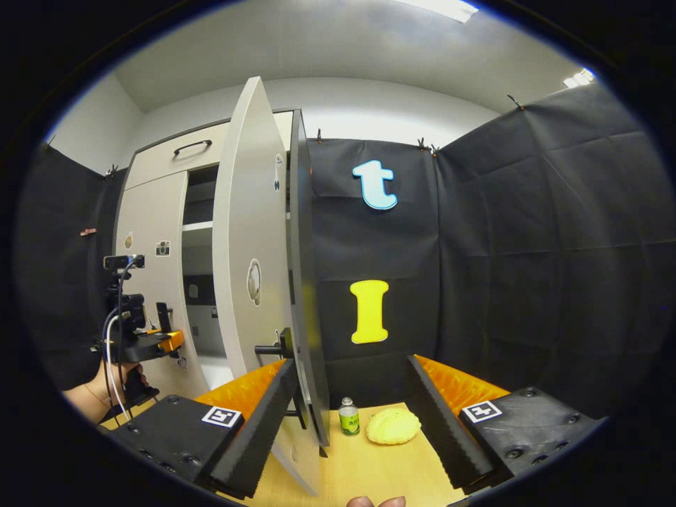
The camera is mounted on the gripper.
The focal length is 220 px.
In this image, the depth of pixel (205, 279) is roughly 58.3 centimeters.
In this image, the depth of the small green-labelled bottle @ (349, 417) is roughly 41.1 centimeters.
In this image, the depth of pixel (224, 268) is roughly 13.1 centimeters.
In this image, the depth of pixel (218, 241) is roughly 13.1 centimeters.
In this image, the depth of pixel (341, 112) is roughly 79.2 centimeters.
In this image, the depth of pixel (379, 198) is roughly 76.4 centimeters.
